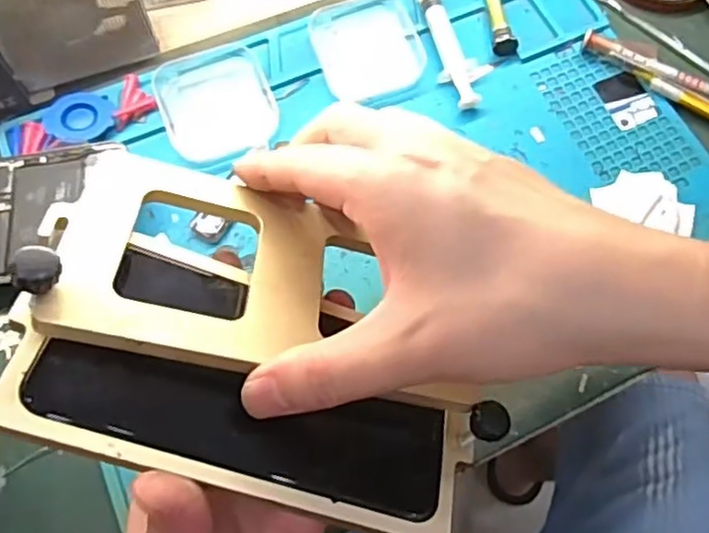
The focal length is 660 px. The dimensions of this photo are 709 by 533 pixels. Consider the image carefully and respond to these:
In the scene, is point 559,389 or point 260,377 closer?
point 260,377

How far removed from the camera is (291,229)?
0.263m

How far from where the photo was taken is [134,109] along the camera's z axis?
1.312 feet

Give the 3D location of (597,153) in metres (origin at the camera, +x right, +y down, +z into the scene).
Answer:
(0.149, -0.069, 0.394)

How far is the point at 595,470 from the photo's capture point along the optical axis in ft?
1.905

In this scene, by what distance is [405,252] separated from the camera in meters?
0.201

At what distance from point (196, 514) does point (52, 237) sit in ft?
0.336

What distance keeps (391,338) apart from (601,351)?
6.1 cm

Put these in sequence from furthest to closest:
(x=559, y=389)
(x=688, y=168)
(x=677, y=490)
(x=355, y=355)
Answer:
(x=677, y=490) > (x=688, y=168) > (x=559, y=389) > (x=355, y=355)

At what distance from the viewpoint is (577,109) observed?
40.4cm

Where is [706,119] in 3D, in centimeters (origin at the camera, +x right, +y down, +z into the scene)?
(22.1, -9.2, 39.8)

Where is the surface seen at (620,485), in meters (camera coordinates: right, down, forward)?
(0.229, 0.188, 0.567)

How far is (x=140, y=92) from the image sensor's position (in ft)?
1.323

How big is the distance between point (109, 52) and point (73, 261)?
0.224m

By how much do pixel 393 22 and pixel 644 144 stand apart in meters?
0.175

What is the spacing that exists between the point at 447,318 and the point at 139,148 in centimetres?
24.7

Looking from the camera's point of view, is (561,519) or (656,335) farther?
(561,519)

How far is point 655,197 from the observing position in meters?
0.370

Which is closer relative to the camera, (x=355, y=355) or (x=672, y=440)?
(x=355, y=355)

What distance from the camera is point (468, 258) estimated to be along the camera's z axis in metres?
0.191

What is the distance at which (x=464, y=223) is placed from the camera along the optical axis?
0.193m

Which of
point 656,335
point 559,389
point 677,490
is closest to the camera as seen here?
point 656,335

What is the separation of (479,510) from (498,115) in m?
0.796
